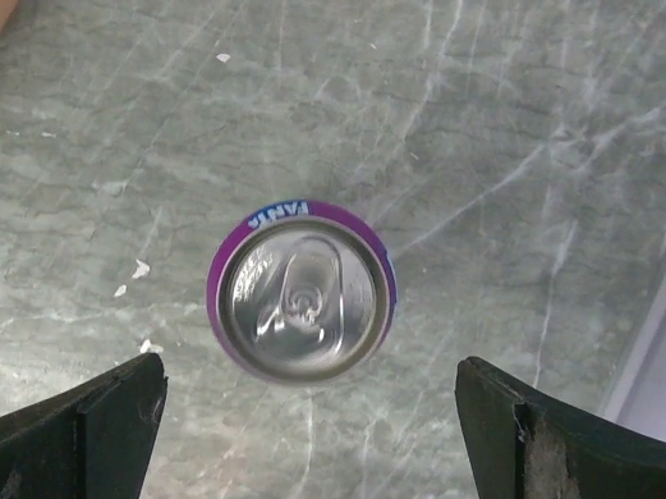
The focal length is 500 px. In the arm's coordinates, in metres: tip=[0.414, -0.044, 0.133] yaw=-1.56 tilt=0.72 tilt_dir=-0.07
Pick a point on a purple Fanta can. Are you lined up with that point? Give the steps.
Purple Fanta can: pixel (301, 287)
Going straight down, the gripper lands at: (316, 350)
Gap right in the picture ≈ -0.005 m
Gap up in the picture ≈ 0.020 m
Picture right, in the arm's axes = (cos(yaw), sin(yaw)) = (cos(-1.56), sin(-1.56)) = (0.011, -1.000)
Picture up, in the arm's axes = (-sin(yaw), cos(yaw)) = (1.000, 0.011)
Move = gap right × picture right + gap up × picture up = -0.005 × (0.011, -1.000) + 0.020 × (1.000, 0.011) = (0.020, 0.005) m
New position = tip + move = (0.414, -0.044) + (0.020, 0.005) = (0.434, -0.039) m
Distance to move = √(0.020² + 0.005²) = 0.021 m
Lined up (within 0.02 m)? 0.021 ≥ 0.02, so no
